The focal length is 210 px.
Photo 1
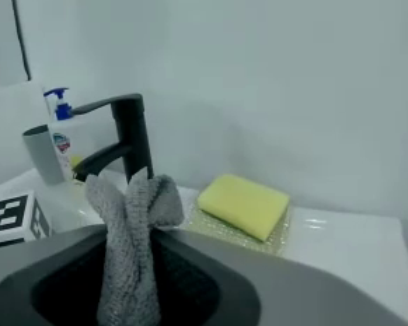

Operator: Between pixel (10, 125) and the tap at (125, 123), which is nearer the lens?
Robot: the tap at (125, 123)
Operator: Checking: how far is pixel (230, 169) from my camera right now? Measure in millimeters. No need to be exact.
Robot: 335 millimeters
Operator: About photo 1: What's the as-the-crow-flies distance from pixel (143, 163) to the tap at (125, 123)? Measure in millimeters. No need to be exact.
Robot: 59 millimeters
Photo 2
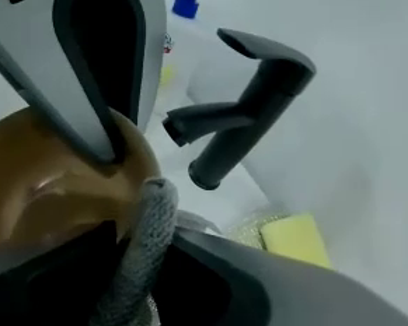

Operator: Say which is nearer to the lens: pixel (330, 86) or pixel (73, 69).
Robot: pixel (73, 69)
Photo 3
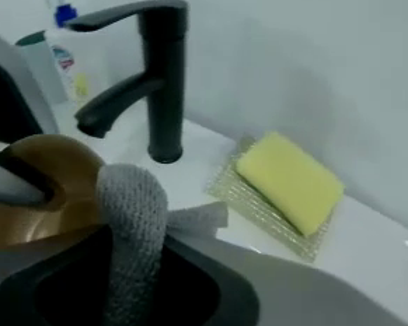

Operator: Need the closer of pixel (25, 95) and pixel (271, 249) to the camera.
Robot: pixel (25, 95)
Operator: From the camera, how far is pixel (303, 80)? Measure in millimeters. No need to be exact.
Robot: 211 millimeters
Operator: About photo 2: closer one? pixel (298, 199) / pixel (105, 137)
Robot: pixel (105, 137)
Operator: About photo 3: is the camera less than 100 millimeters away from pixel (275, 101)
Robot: no
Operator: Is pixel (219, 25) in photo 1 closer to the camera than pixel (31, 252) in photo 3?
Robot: no
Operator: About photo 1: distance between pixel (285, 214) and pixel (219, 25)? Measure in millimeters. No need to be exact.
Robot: 252 millimeters
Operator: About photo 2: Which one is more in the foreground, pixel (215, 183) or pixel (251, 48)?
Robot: pixel (251, 48)
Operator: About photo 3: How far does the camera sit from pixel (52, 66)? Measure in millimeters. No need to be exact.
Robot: 238 millimeters
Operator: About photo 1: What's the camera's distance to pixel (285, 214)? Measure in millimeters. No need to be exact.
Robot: 269 millimeters
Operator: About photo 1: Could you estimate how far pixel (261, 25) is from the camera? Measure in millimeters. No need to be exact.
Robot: 235 millimeters
